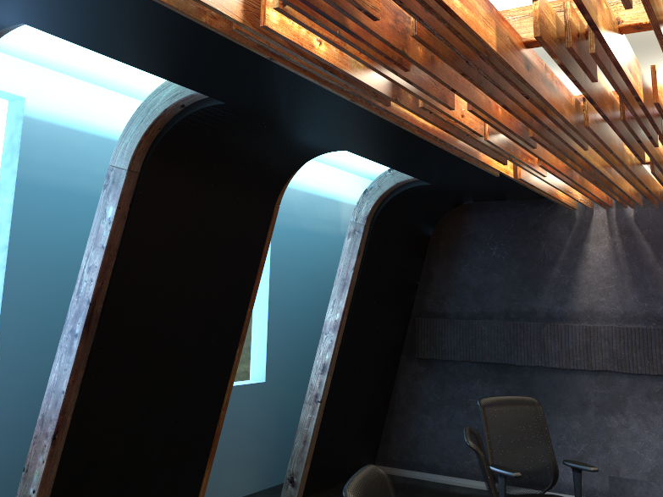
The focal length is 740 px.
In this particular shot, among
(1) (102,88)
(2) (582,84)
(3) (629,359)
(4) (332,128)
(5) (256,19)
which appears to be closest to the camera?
(5) (256,19)

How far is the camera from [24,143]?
17.4 feet

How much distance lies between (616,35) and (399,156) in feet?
9.41

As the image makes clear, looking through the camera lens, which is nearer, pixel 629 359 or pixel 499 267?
pixel 629 359

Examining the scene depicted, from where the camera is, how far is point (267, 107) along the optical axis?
4.51 m

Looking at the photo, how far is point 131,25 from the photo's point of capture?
10.3 ft

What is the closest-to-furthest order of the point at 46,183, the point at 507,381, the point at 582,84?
the point at 582,84 → the point at 46,183 → the point at 507,381

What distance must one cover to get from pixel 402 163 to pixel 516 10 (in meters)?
2.84

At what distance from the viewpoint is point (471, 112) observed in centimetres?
407

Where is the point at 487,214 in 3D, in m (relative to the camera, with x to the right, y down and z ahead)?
(1.77, -0.40, 8.59)

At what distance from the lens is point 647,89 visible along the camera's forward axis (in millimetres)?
3994

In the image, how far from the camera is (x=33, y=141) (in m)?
5.39

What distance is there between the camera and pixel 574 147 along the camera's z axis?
5.01 meters

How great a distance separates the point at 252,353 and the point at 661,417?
407cm

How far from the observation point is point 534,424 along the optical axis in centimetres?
585

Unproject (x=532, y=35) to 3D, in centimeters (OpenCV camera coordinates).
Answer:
(94, -99, 341)

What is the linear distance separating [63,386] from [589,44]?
3629 millimetres

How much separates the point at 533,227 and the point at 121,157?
5125 mm

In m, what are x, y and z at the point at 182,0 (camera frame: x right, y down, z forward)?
(-0.56, -0.93, 2.67)

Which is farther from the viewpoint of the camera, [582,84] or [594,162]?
[594,162]

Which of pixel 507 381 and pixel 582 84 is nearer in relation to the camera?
pixel 582 84

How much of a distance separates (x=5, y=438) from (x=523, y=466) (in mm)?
3648

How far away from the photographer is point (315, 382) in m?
7.64
